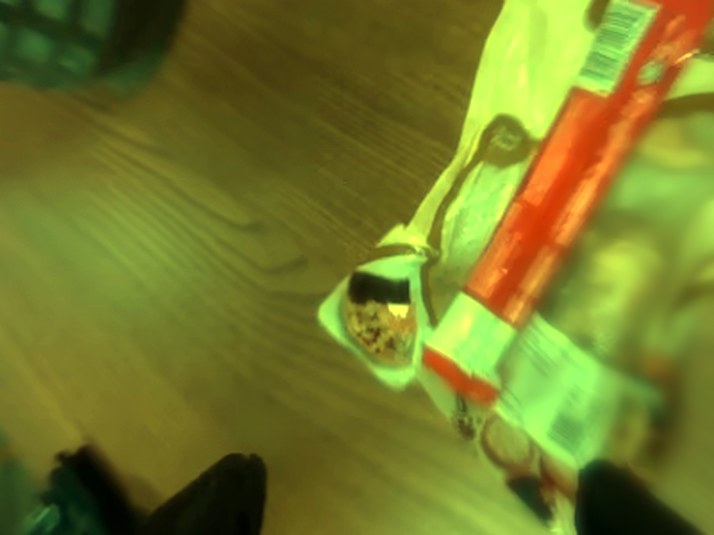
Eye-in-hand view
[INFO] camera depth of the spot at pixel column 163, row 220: 372 millimetres.
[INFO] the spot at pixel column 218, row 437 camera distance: 342 millimetres.
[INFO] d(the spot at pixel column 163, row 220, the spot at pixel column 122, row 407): 127 millimetres.
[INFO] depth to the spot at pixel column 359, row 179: 289 millimetres.
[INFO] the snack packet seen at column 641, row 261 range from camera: 188 millimetres.
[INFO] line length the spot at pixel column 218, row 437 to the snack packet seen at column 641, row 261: 254 millimetres.
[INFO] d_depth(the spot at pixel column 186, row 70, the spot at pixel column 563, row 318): 165 millimetres.
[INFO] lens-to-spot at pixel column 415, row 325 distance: 238 millimetres.
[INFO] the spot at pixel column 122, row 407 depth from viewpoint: 394 millimetres.
